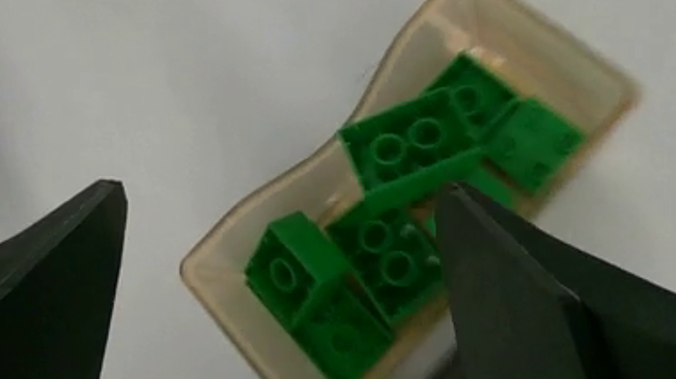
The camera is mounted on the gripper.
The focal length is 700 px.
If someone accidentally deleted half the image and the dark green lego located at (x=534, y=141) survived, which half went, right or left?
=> left
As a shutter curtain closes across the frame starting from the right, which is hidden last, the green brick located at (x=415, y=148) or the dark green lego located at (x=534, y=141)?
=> the green brick
